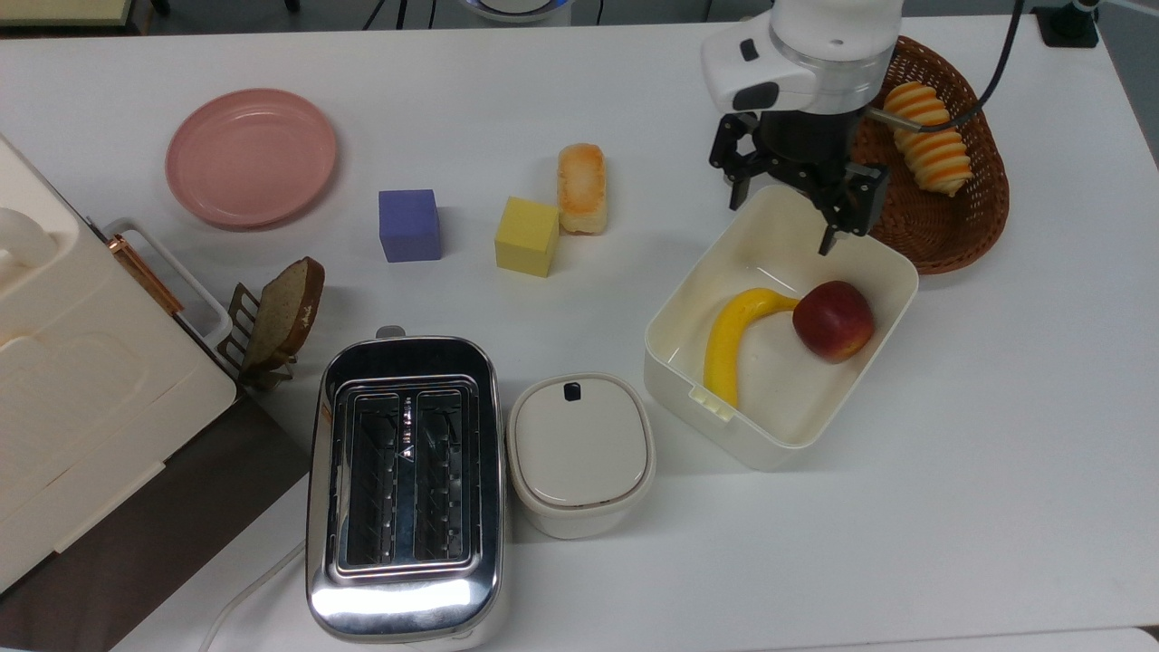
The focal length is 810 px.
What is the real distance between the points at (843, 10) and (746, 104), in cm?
9.0
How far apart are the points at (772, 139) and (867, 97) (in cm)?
7.7
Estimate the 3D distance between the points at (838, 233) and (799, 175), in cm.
7.0
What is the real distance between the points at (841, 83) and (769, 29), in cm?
6.7
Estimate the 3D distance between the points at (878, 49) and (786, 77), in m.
0.062
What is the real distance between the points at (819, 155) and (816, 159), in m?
0.005
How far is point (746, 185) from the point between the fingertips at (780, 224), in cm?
4.8
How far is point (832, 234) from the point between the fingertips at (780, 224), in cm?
5.6
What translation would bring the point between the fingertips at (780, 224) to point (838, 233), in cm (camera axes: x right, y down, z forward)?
3.7, 1.4, -4.8
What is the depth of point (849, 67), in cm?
54.2
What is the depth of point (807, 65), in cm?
54.8
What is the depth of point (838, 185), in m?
0.678
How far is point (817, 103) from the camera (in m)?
0.571
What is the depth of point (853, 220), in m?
0.666
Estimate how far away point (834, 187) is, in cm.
68.0
